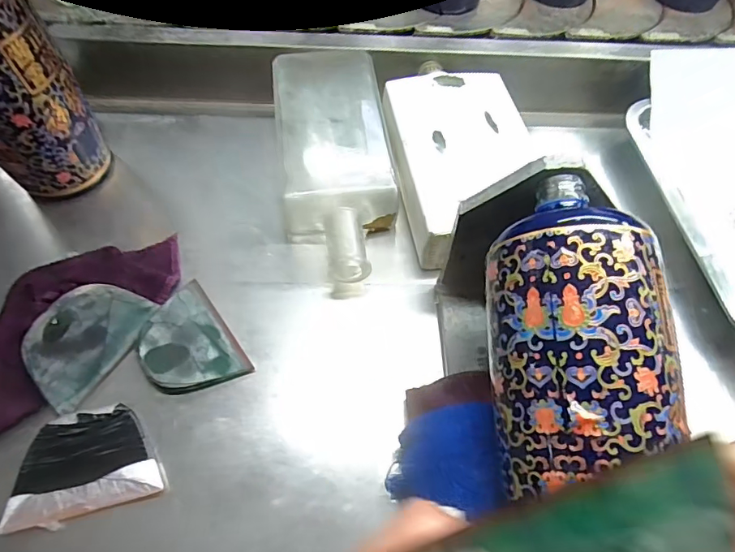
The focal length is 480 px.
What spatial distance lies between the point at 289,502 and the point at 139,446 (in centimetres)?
9.8

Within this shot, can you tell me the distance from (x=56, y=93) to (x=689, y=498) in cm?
41.6

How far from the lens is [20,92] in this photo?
321mm

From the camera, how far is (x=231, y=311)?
1.146 ft

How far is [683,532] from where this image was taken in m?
0.119

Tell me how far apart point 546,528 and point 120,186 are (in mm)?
410

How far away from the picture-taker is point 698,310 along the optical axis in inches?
14.52

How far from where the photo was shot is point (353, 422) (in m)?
0.317

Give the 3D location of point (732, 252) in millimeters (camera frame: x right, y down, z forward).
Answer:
(290, -18, 384)

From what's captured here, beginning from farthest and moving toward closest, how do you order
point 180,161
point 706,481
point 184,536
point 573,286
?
point 180,161, point 184,536, point 573,286, point 706,481

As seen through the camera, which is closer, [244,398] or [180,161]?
[244,398]

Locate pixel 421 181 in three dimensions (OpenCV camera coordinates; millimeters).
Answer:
(40, -71, 364)

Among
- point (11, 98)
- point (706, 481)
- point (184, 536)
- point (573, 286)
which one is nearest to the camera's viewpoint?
point (706, 481)

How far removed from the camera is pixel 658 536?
12.0cm

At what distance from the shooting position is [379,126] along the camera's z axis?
1.290 feet

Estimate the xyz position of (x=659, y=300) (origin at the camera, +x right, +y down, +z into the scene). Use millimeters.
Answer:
(128, 11, 213)

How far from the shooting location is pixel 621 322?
0.667 ft

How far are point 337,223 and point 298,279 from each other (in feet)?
0.177

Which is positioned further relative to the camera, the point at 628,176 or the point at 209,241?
the point at 628,176

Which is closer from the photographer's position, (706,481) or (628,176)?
(706,481)

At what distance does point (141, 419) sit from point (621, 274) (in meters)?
0.288

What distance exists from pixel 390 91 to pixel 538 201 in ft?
0.676

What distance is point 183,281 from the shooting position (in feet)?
1.190
